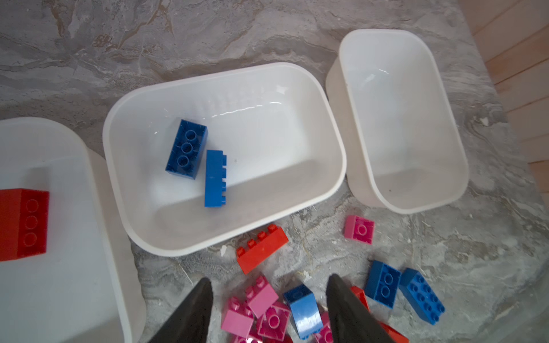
Prompt: Does the small blue studded plastic brick @ (414, 287) lie left or right of the jaws?
Response: Right.

Prompt: The pink brick @ (359, 226), relative to the gripper: left side or right side?
Response: Right.

Prompt: Distance from the jaw tips to the small blue studded plastic brick @ (414, 287) along the approach axis? Give it in millimeters.
Response: 114 mm.

Prompt: Measured only along the gripper's pointing direction, how far away from the fingertips is the pink brick @ (359, 226)? Give it in millimeters.
Response: 148 mm.

